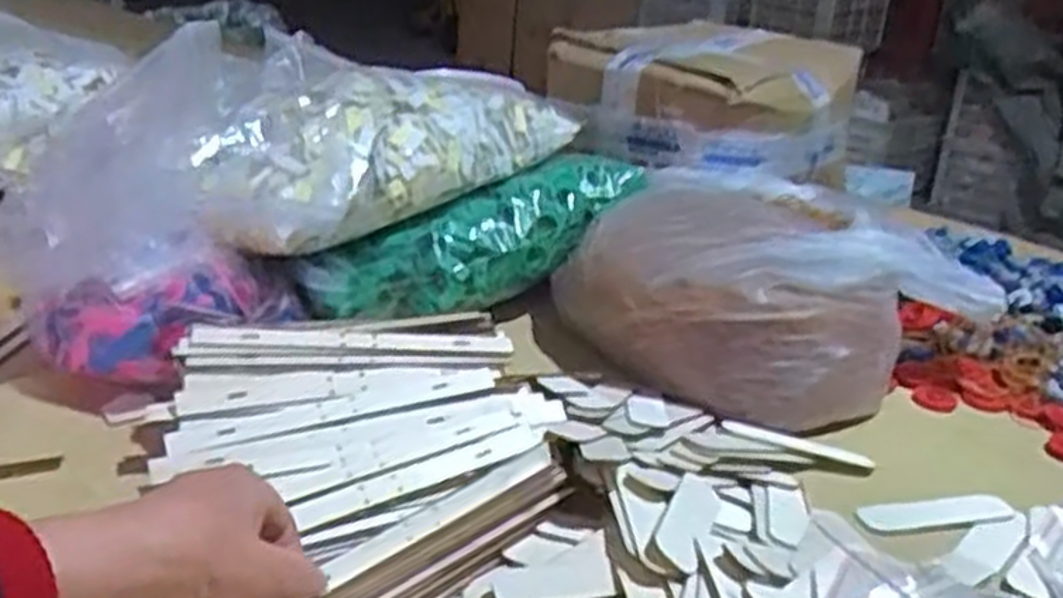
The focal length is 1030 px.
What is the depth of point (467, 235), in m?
0.777
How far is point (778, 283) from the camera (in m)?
0.756
